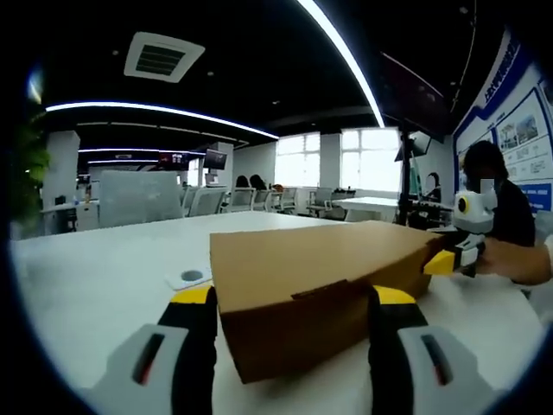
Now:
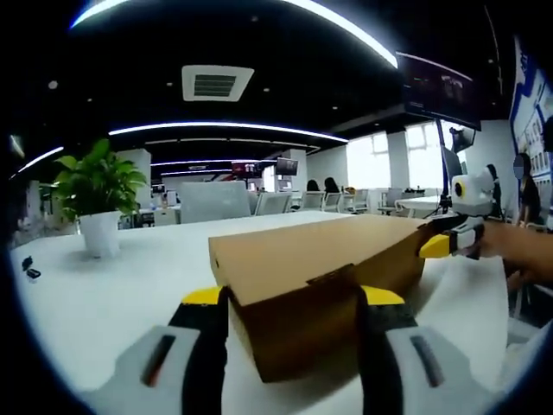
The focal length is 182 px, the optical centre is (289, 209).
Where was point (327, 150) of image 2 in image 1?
[256, 146]
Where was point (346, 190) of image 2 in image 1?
[274, 188]
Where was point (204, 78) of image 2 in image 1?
[152, 50]
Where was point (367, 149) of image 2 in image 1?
[298, 147]
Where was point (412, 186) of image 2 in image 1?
[343, 186]
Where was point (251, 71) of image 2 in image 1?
[202, 49]
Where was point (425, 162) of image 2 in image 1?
[358, 165]
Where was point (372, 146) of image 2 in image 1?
[304, 145]
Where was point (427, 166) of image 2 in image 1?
[360, 168]
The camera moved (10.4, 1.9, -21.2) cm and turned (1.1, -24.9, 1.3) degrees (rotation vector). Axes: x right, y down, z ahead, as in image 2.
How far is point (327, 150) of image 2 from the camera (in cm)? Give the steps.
In image 1: (256, 146)
Lens distortion: small
With the camera's turn undone = (256, 146) rotated by (-1.1, 24.9, -1.3) degrees = (335, 149)
Disparity in x = 335 − 327 = 8 px, too small to triangulate
Depth by eye ≈ 622.4 cm
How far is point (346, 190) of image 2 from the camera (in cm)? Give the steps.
In image 1: (274, 188)
Lens distortion: small
With the camera's turn undone = (274, 188) rotated by (-1.1, 24.9, -1.3) degrees = (355, 190)
Disparity in x = 355 − 346 = 9 px, too small to triangulate
Depth by eye ≈ 491.8 cm
